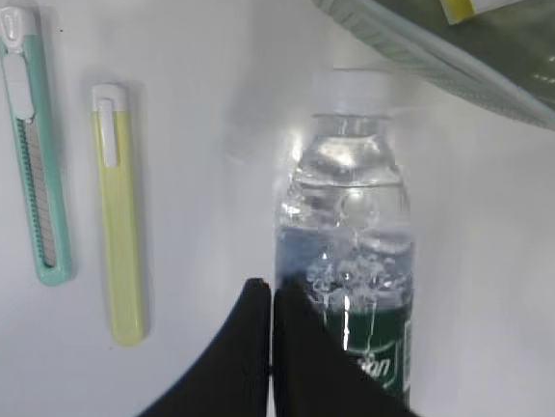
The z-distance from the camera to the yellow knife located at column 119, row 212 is 8.7 in.
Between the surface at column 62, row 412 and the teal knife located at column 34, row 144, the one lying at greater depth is the surface at column 62, row 412.
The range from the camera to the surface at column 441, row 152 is 9.1 in.
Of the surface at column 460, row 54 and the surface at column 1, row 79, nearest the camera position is the surface at column 460, row 54.
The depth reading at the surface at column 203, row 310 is 9.6 in.
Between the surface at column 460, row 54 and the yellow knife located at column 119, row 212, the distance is 6.3 in.
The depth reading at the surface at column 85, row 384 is 9.8 in.
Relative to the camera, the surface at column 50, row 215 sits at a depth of 8.8 in.
